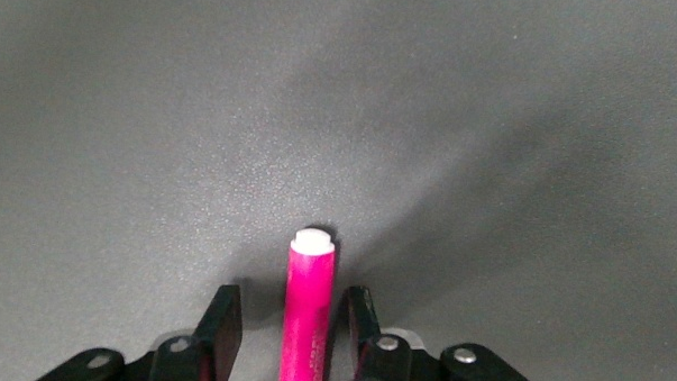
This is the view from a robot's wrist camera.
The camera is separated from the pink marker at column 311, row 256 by 14 centimetres.
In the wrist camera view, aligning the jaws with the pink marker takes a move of 1 centimetre right and 3 centimetres up.
